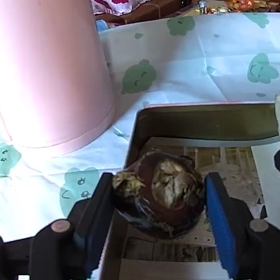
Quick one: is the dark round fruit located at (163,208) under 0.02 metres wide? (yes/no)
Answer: no
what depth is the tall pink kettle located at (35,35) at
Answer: 0.172 metres
